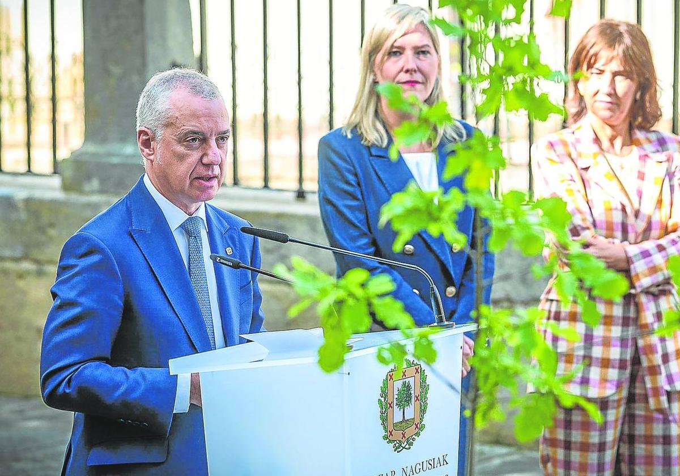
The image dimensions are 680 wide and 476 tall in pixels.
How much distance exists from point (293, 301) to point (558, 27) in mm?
11672

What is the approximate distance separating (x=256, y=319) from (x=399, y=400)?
1.44 metres

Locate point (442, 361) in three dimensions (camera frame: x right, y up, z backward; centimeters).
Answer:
(21, -26, -401)

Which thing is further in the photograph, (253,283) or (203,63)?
(203,63)

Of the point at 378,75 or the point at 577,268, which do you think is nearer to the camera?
the point at 577,268

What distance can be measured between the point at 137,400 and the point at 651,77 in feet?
11.4

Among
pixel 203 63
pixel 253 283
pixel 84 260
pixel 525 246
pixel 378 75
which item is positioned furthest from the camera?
pixel 203 63

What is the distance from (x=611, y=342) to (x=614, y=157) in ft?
2.34

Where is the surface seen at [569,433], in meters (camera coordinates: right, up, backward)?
(0.82, -0.69, -6.87)

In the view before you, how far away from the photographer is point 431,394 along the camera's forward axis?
3959 millimetres

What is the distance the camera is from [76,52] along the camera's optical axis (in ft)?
43.0

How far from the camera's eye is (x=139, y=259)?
14.5ft

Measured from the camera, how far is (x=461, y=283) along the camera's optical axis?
6668 mm

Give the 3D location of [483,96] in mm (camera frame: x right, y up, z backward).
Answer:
(214, 211, -2884)

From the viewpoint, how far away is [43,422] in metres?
11.0

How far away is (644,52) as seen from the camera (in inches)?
274

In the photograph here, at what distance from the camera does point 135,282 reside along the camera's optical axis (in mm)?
4365

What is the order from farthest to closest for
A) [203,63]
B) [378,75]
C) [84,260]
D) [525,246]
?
[203,63] > [378,75] > [84,260] > [525,246]

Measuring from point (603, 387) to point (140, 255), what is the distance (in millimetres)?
2675

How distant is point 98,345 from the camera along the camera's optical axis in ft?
13.6

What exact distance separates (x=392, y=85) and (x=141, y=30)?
848 centimetres

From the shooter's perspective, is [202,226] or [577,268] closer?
[577,268]

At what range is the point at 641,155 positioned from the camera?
7005 mm
